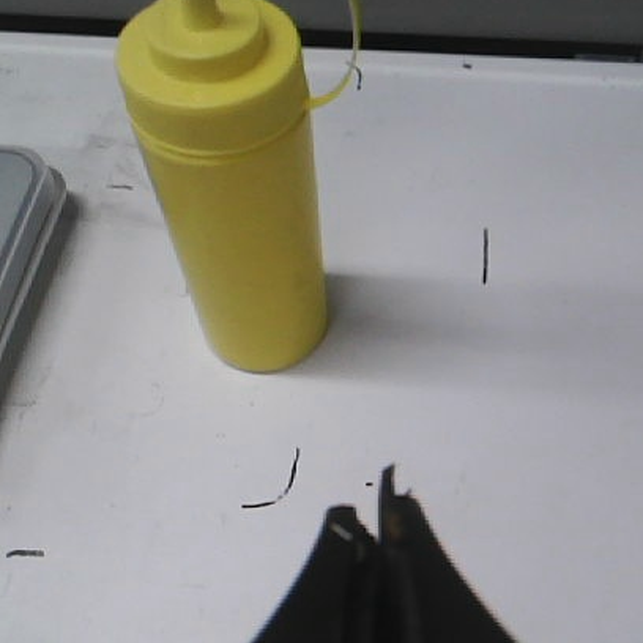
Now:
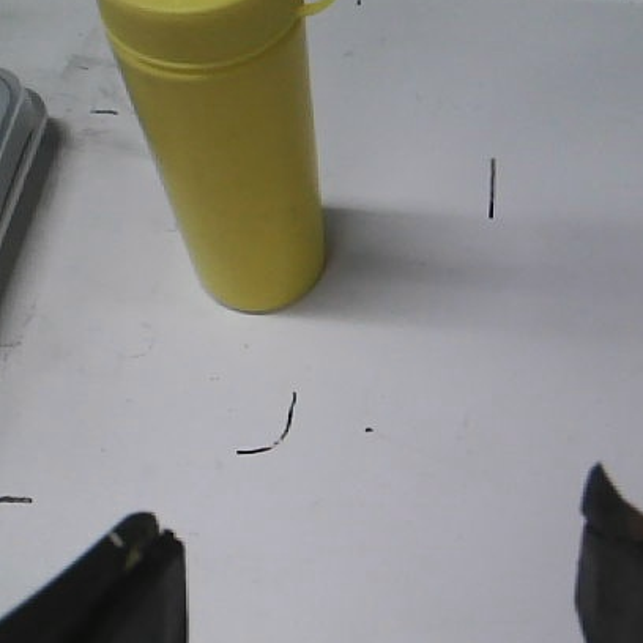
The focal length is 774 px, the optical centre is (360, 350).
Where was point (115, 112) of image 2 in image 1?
[131, 187]
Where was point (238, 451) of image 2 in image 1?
[243, 505]
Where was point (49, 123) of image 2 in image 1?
[68, 198]
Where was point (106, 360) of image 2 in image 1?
[117, 419]
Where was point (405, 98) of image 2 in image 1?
[402, 173]
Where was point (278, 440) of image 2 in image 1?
[282, 494]
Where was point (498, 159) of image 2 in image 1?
[490, 230]
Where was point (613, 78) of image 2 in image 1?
[596, 154]
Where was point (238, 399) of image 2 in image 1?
[243, 456]
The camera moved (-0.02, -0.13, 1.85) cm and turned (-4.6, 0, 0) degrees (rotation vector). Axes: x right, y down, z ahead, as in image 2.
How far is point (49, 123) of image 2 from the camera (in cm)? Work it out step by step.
Same point in image 1: (68, 198)
Lens distortion: small
Without the rotation = (68, 198) rotated by (4.6, 0, 0) degrees = (62, 132)
Shift in x = 62 - 49 = 13 px
Pixels from centre = 62 - 360 = -298 px
Depth = (focal length · move right - pixels from centre · move ahead) / shift = (774 · (-0.02) - (-298) · 1.85) / 13 = (-15.48 - (-551.3)) / 13 = 535.82 / 13 = 41.2 cm
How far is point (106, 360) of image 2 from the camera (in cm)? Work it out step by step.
Same point in image 1: (117, 419)
Lens distortion: small
Without the rotation = (117, 419) rotated by (4.6, 0, 0) degrees = (118, 357)
Shift in x = 118 - 106 = 12 px
Pixels from centre = 118 - 360 = -242 px
Depth = (focal length · move right - pixels from centre · move ahead) / shift = (774 · (-0.02) - (-242) · 1.85) / 12 = (-15.48 - (-447.7)) / 12 = 432.22 / 12 = 36.0 cm
